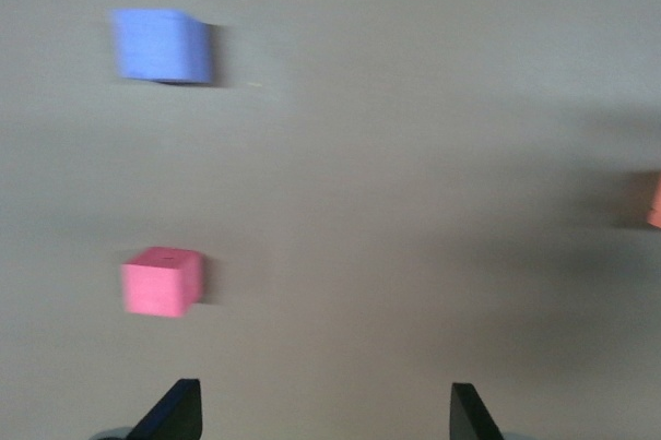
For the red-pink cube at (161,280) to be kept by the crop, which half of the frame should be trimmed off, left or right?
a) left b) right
b)
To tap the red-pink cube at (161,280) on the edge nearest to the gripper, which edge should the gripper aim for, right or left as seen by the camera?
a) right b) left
a)
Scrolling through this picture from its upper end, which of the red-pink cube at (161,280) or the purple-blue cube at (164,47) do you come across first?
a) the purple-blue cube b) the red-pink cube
a)
